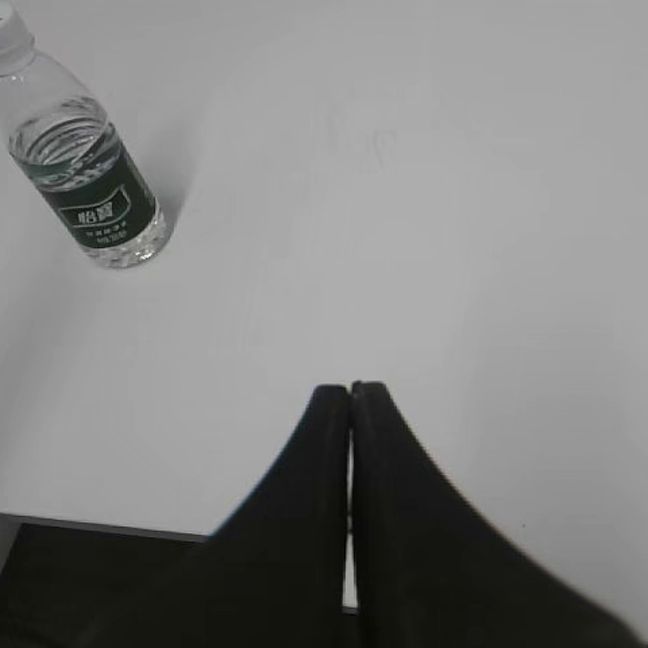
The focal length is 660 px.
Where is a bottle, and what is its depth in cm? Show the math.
Position in the image: (66, 147)
Endpoints: (19, 166), (98, 105)
Size in the image = sqrt((98 - 19)^2 + (166 - 105)^2) = 100 px
True size ≈ 5.3 cm
Distance from the camera = focal length * true size / size in the image = 660 * 5.3 / 100 = 35.0 cm
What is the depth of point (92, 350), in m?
0.41
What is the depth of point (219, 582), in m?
0.06
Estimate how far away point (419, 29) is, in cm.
56.7
